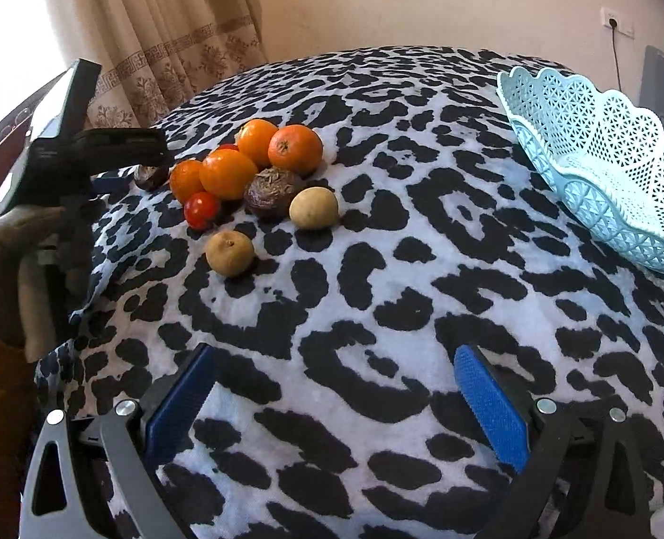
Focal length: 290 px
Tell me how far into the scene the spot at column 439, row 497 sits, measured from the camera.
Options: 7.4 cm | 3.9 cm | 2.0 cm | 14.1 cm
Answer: 7.4 cm
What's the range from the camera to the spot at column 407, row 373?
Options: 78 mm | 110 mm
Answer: 110 mm
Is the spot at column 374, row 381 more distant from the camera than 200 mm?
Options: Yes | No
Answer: No
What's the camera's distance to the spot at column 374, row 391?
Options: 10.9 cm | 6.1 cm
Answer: 10.9 cm
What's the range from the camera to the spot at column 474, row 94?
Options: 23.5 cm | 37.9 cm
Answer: 23.5 cm
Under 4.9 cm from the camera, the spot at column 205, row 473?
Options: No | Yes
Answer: No
